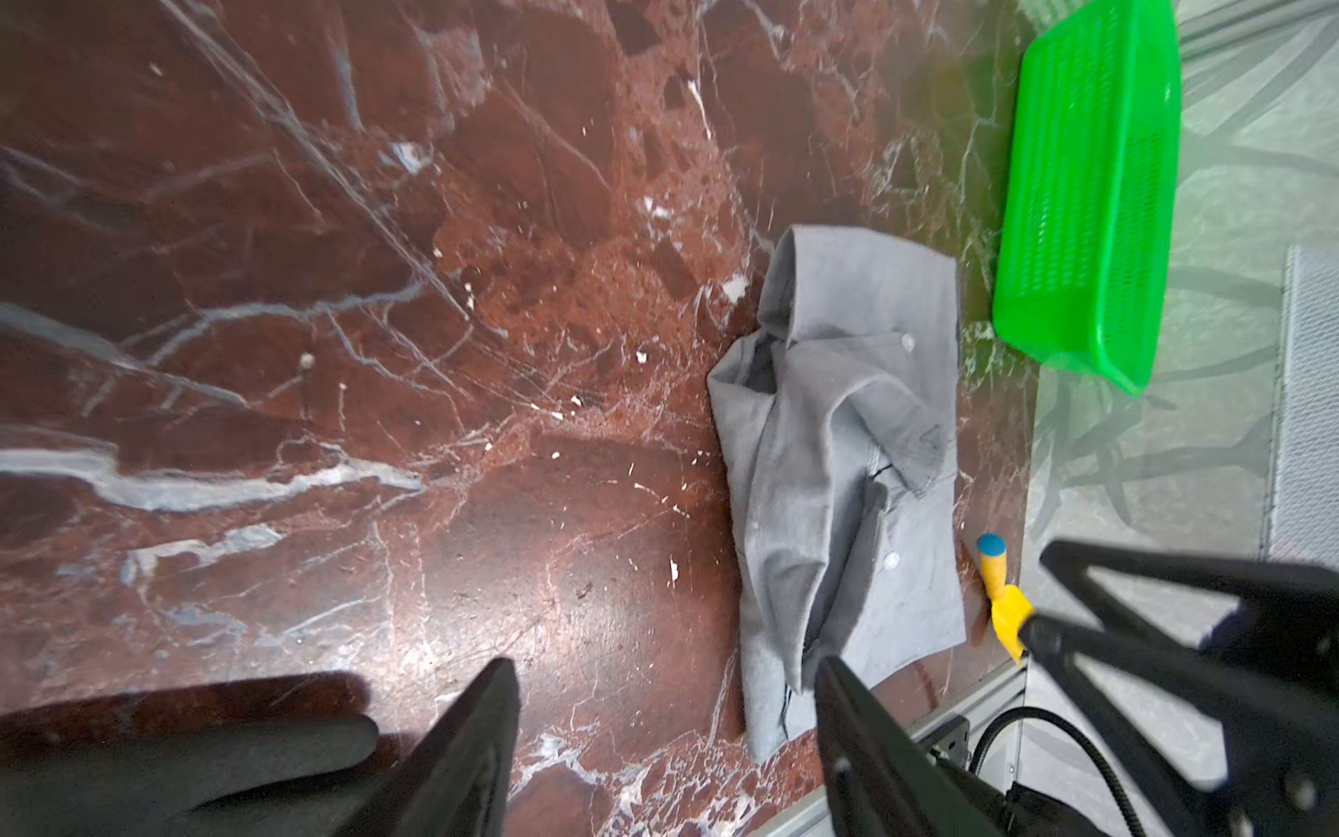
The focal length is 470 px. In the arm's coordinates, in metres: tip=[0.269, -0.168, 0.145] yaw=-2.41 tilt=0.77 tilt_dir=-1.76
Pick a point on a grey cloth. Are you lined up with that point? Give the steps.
Grey cloth: at (834, 390)
Where the gripper would land, going straight down: (470, 538)
Offset right in the image: about 0.137 m
Offset up in the image: about 0.058 m
Image right, in the arm's axes = (cos(yaw), sin(yaw)) = (cos(-2.41), sin(-2.41)) = (-0.744, -0.668)
Image up, in the arm's axes = (-sin(yaw), cos(yaw)) = (0.668, -0.744)
Move = offset right * image right + offset up * image up = 0.137 * (-0.744, -0.668) + 0.058 * (0.668, -0.744) = (-0.063, -0.135) m
New position = tip + move = (0.269, -0.168) + (-0.063, -0.135) = (0.206, -0.303) m
Distance to move = sqrt((-0.063)^2 + (-0.135)^2) = 0.149 m
Lined up (within 0.02 m)? 0.149 >= 0.02, so no
